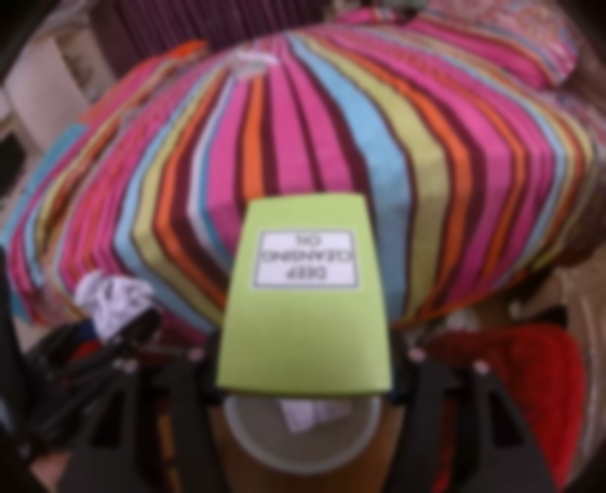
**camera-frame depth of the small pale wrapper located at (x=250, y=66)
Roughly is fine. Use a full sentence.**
As far as I can tell, the small pale wrapper located at (x=250, y=66) is 305 mm from the camera.

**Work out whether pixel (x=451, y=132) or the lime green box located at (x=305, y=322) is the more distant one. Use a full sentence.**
For pixel (x=451, y=132) versus the lime green box located at (x=305, y=322), the deeper object is pixel (x=451, y=132).

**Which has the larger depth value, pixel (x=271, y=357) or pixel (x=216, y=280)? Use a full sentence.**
Of pixel (x=271, y=357) and pixel (x=216, y=280), the one sitting further away is pixel (x=216, y=280).

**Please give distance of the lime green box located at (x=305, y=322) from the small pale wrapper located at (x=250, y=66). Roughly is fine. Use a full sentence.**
A string stretched from the lime green box located at (x=305, y=322) to the small pale wrapper located at (x=250, y=66) would measure 427 mm.

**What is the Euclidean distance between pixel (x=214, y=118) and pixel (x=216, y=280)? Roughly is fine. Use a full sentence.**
The Euclidean distance from pixel (x=214, y=118) to pixel (x=216, y=280) measures 206 mm.

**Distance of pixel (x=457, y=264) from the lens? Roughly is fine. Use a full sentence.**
Looking through the camera, pixel (x=457, y=264) is about 216 mm away.

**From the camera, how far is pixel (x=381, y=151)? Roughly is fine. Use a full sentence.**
The depth of pixel (x=381, y=151) is 158 mm.

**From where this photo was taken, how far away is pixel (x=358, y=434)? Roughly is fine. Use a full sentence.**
The estimated depth of pixel (x=358, y=434) from the camera is 301 mm.

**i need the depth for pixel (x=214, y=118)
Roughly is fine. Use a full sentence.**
Pixel (x=214, y=118) has a depth from the camera of 250 mm.

